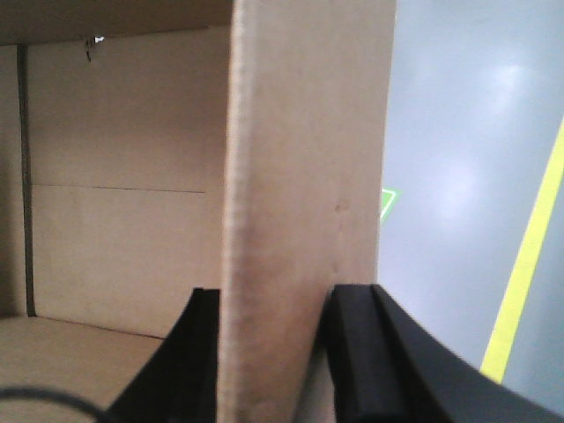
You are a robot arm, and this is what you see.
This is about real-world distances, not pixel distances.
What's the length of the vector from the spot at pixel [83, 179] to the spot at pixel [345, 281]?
324 millimetres

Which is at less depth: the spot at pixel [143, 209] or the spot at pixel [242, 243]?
the spot at pixel [242, 243]

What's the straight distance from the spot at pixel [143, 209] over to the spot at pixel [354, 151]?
263 millimetres

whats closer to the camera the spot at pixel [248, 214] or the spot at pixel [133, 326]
the spot at pixel [248, 214]

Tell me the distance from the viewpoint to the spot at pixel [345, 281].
141 millimetres

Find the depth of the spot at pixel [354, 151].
153 millimetres

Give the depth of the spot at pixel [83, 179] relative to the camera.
394 millimetres

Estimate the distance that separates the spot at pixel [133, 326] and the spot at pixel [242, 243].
342 millimetres

